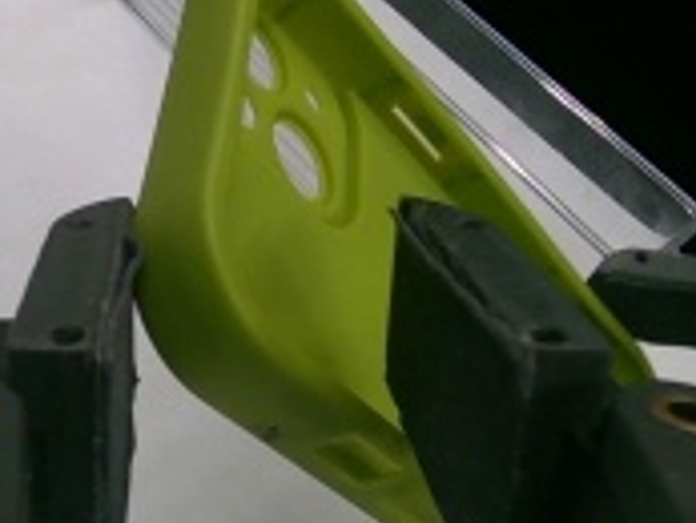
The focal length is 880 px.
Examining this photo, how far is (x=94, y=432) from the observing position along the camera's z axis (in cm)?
7.4

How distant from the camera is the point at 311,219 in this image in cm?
16.9

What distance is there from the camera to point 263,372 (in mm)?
98

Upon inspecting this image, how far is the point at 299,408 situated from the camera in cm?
10.6

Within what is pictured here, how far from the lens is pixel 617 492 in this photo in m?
0.075

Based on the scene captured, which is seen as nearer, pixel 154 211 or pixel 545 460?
pixel 545 460

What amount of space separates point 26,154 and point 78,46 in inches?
3.31

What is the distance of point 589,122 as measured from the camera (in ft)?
1.301

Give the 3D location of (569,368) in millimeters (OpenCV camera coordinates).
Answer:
(18, 9, 78)

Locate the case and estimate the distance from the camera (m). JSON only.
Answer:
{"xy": [287, 223], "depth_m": 0.159}

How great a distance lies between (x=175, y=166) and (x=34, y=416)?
44mm

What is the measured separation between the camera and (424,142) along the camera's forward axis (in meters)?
0.210

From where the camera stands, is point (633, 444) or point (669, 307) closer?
point (633, 444)

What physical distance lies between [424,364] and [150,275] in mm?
31

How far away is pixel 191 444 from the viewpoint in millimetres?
247

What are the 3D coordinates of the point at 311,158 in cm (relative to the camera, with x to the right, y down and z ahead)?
(-0.8, -2.1, 18.1)

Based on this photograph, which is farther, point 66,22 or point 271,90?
point 66,22

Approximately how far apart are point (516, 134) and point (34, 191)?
224 millimetres
